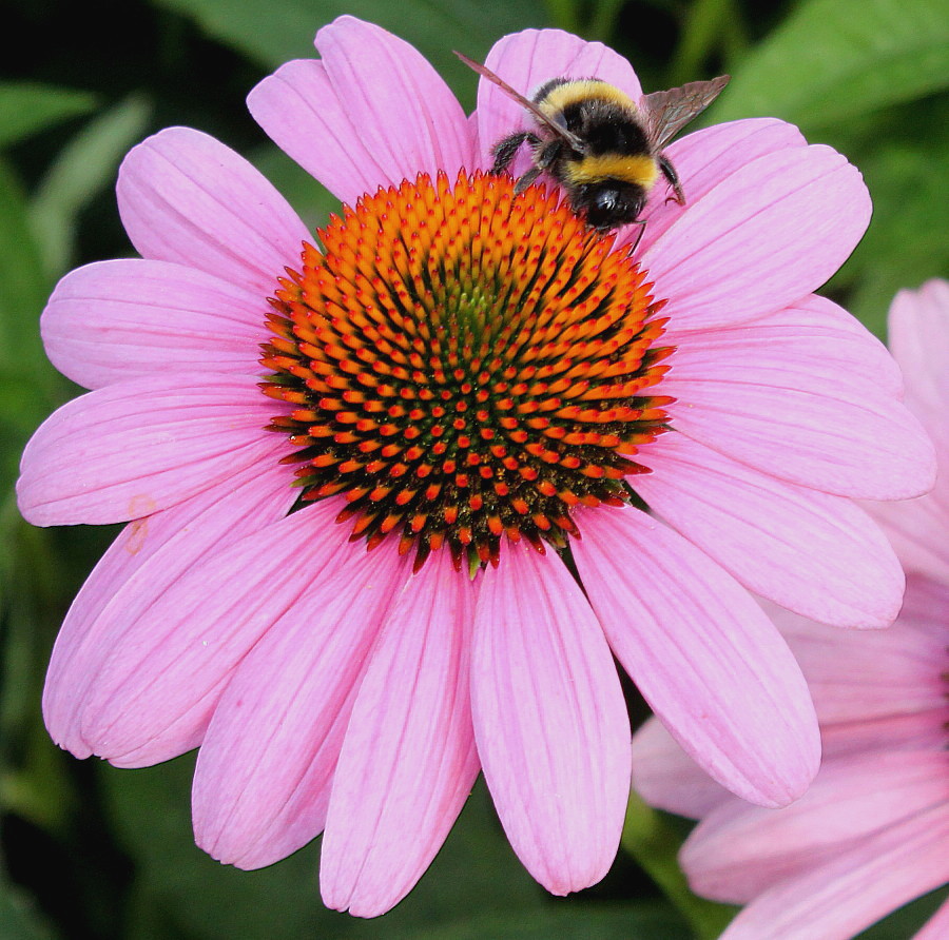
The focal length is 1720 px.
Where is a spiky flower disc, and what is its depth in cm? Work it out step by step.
Location: (465, 365)
Edges: (272, 317), (664, 415)
Span in pixels = √((664 - 272)² + (415 - 317)²) = 404 px
Actual span ≈ 3.5 cm
Distance = focal length · actual span / span in pixels = 1720 · 3.5 / 404 = 14.9 cm
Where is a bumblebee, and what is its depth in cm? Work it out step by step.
Location: (601, 141)
Edges: (498, 141), (696, 116)
Span in pixels = √((696 - 498)² + (141 - 116)²) = 200 px
Actual span ≈ 1.8 cm
Distance = focal length · actual span / span in pixels = 1720 · 1.8 / 200 = 15.5 cm
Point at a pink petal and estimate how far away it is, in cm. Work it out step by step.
Location: (405, 747)
Edges: (361, 915), (449, 554)
Span in pixels = √((449 - 361)² + (915 - 554)²) = 372 px
Actual span ≈ 3.0 cm
Distance = focal length · actual span / span in pixels = 1720 · 3.0 / 372 = 13.9 cm
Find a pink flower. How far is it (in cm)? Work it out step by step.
Location: (462, 472)
Edges: (76, 599), (886, 358)
Span in pixels = √((886 - 76)² + (599 - 358)²) = 845 px
Actual span ≈ 7.3 cm
Distance = focal length · actual span / span in pixels = 1720 · 7.3 / 845 = 14.9 cm
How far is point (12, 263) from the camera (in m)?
0.217
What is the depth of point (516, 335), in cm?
15.0
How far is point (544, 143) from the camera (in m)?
0.159
